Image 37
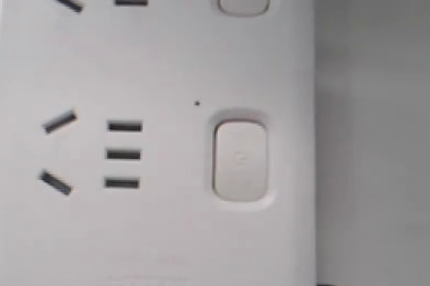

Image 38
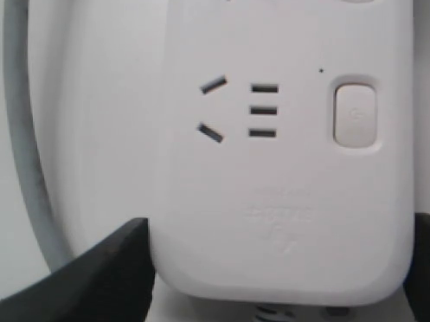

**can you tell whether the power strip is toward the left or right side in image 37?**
left

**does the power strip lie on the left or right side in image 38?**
right

